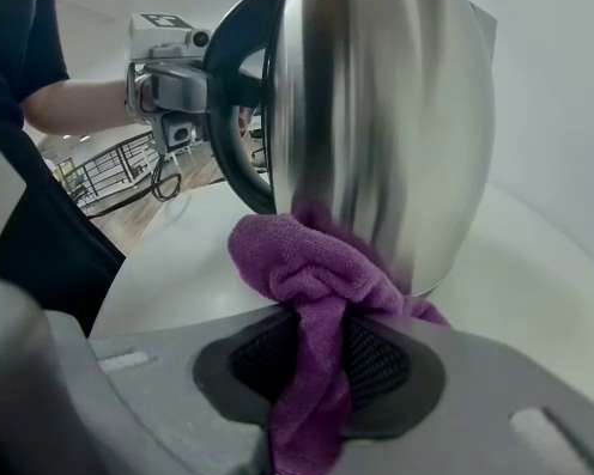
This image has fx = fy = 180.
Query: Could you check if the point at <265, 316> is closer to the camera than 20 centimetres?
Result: Yes.
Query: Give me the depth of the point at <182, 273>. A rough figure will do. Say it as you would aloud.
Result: Twenty centimetres.
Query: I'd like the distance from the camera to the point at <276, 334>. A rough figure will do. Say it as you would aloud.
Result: Nine centimetres.
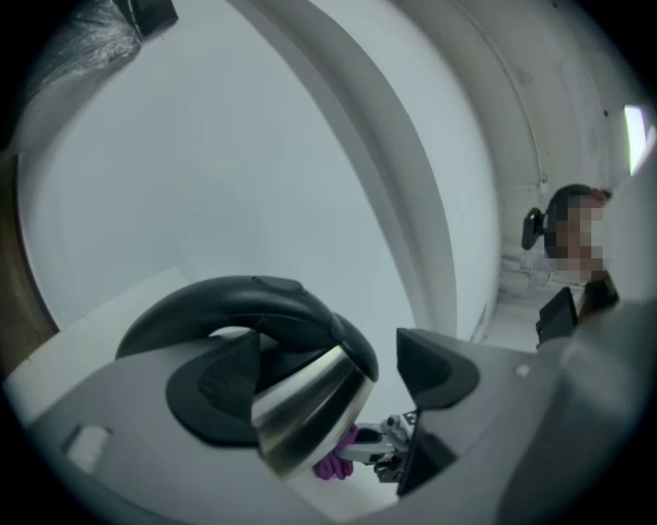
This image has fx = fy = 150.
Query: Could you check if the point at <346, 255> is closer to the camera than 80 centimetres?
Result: Yes.
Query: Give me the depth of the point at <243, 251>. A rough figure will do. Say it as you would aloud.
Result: Thirty-five centimetres.
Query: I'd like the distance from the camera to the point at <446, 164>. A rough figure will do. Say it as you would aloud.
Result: Thirty-six centimetres.
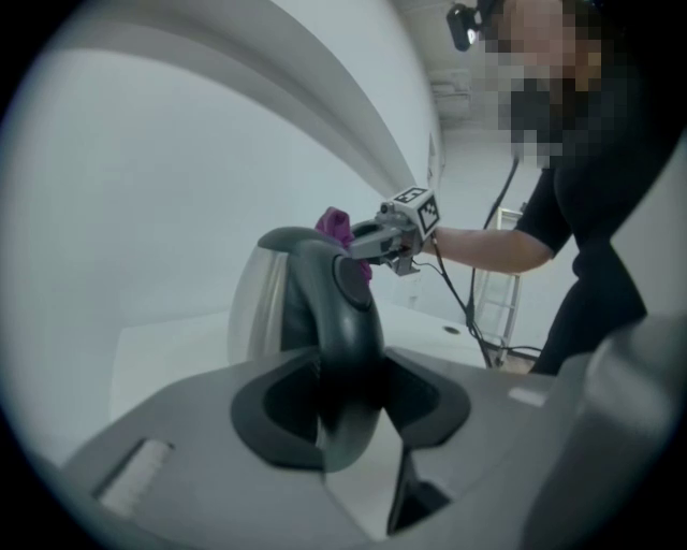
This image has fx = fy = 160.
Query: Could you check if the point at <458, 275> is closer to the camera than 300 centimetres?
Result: Yes.
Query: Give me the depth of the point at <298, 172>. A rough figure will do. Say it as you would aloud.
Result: Thirty-nine centimetres.
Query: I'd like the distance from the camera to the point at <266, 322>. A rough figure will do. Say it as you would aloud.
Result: Eleven centimetres.
